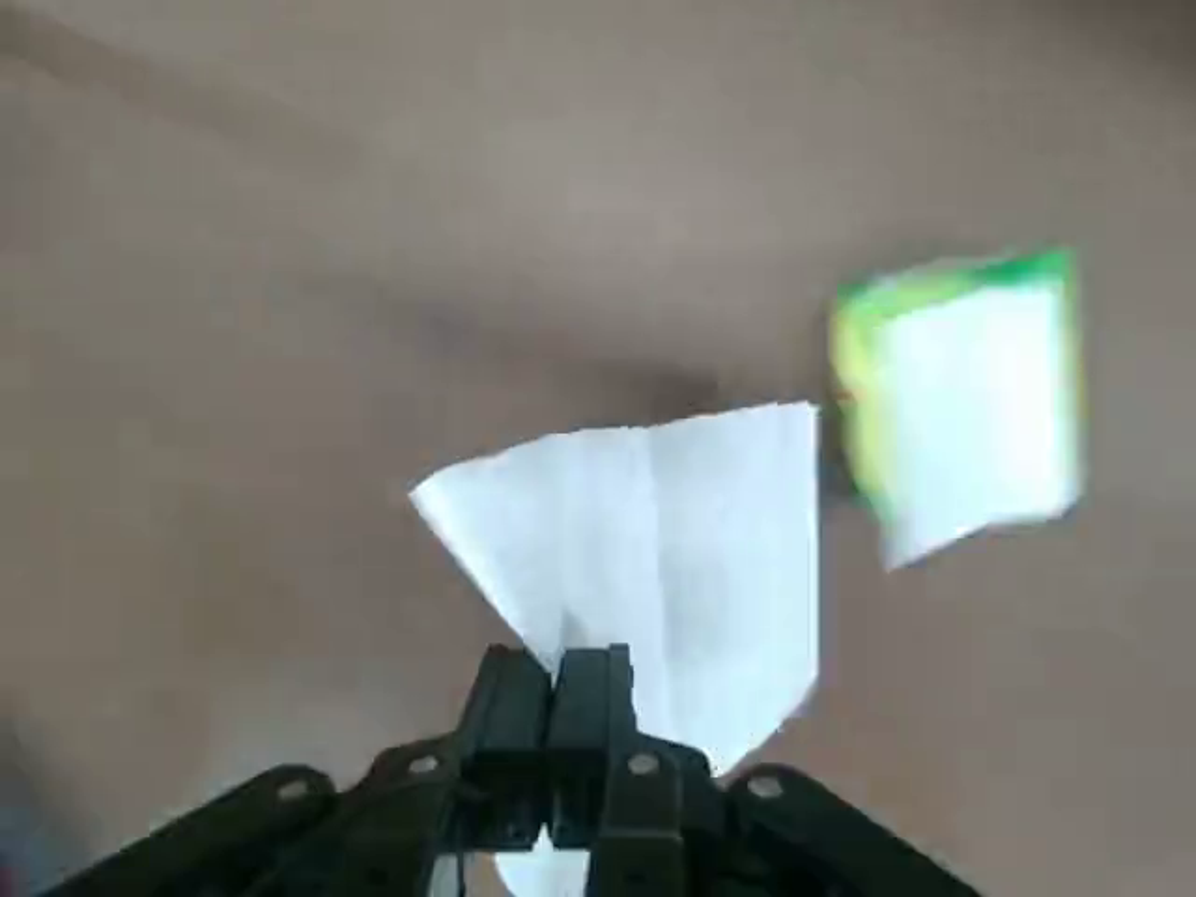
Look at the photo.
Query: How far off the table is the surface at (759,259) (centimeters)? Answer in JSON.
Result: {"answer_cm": 0.0}
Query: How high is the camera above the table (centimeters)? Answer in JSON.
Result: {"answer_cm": 41.6}
